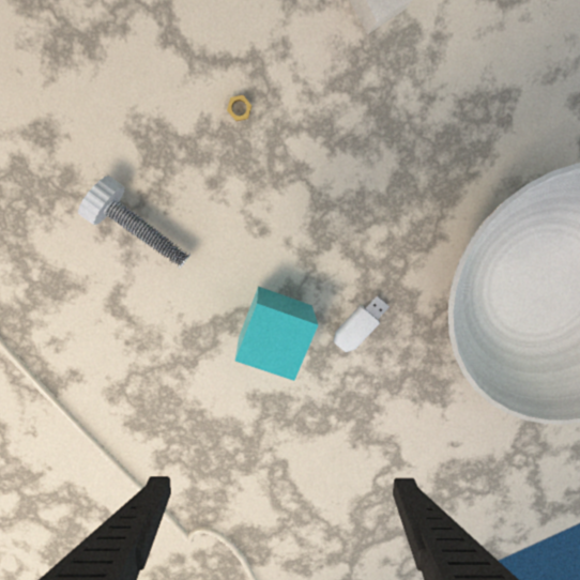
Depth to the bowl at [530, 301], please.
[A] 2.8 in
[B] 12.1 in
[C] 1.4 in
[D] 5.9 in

[B] 12.1 in

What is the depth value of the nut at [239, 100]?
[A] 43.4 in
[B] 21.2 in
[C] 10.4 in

[C] 10.4 in

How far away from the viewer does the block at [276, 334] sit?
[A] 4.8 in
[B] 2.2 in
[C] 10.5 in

[C] 10.5 in

